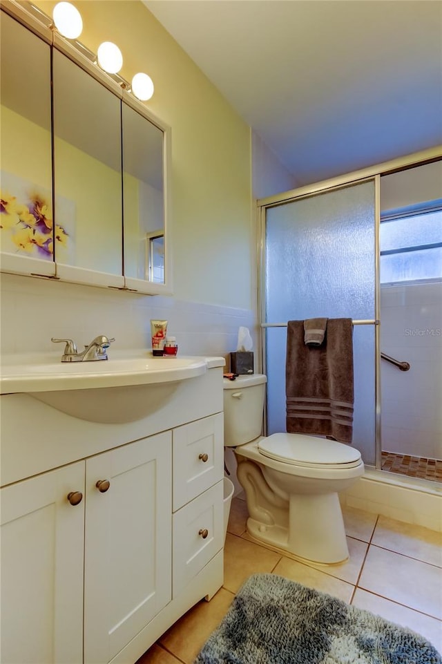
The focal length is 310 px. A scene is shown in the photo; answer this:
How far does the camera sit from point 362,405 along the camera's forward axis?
5.68 feet

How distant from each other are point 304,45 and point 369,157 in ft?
3.64

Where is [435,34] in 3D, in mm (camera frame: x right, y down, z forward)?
(973, -1347, 1399)

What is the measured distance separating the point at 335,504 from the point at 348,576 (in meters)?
0.24

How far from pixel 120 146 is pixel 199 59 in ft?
2.61

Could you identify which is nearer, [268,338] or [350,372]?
[350,372]

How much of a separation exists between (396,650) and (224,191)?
1.99 metres

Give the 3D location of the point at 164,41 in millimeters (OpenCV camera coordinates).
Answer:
(-252, -1303, 1383)

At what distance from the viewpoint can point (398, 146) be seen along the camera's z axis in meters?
2.16

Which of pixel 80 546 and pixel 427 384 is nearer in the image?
pixel 80 546

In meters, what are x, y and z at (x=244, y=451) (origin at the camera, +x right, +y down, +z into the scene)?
(0.11, 0.56, 1.44)

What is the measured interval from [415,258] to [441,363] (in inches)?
31.4

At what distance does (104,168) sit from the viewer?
1098 millimetres

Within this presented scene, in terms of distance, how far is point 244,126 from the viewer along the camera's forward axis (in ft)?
6.38

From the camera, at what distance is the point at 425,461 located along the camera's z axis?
2232mm

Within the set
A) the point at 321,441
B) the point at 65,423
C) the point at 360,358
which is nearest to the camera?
the point at 65,423

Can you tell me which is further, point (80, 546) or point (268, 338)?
point (268, 338)

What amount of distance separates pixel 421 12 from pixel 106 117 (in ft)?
4.57

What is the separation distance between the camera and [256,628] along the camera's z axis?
3.10 ft

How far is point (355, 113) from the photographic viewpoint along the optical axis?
1.86 meters

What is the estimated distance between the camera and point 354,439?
1.76m

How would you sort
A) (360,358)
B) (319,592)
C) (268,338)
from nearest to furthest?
1. (319,592)
2. (360,358)
3. (268,338)

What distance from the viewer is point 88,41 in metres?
1.08
